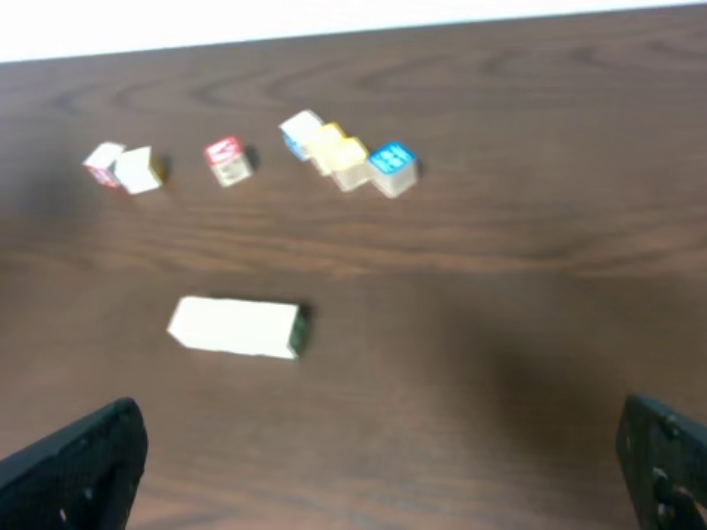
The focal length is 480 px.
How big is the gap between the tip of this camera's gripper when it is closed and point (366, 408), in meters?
0.236

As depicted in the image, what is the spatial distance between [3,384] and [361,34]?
19.73 inches

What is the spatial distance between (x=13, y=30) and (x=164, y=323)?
1.759ft

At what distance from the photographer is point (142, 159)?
18.18 inches

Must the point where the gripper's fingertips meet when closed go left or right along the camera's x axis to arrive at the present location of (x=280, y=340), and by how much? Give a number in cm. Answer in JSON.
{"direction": "left", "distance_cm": 5.3}

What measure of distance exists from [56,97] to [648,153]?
0.671 metres

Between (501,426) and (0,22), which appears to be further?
(0,22)

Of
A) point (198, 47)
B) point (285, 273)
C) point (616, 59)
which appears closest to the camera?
point (285, 273)

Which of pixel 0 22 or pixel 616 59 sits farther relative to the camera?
pixel 0 22

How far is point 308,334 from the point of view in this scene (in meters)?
0.361

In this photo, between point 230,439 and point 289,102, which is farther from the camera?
point 289,102

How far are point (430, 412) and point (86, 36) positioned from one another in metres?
0.653

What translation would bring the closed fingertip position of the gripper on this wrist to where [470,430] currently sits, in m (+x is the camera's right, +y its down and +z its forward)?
(0.071, 0.071, 0.207)

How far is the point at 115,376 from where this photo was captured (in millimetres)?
373

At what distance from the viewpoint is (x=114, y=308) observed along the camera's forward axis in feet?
1.344

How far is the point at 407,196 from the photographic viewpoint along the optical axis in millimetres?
416

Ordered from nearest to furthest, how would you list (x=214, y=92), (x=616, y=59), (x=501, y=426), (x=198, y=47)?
(x=501, y=426)
(x=616, y=59)
(x=214, y=92)
(x=198, y=47)

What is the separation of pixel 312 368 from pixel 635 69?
417 millimetres

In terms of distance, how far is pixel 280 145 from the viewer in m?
0.485

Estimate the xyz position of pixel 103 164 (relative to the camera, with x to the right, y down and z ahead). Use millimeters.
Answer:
(-242, -98, 471)

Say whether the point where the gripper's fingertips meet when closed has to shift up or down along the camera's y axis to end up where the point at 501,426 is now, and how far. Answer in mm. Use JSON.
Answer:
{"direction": "down", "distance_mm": 68}

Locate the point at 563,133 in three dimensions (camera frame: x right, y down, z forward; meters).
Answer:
(0.190, -0.119, 0.424)

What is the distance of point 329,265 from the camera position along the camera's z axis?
1.287ft

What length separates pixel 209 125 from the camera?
1.712 feet

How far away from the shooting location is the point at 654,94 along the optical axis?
1.406 feet

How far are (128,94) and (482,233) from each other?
464 millimetres

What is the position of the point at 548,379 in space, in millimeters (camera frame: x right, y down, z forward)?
(128, 75, 309)
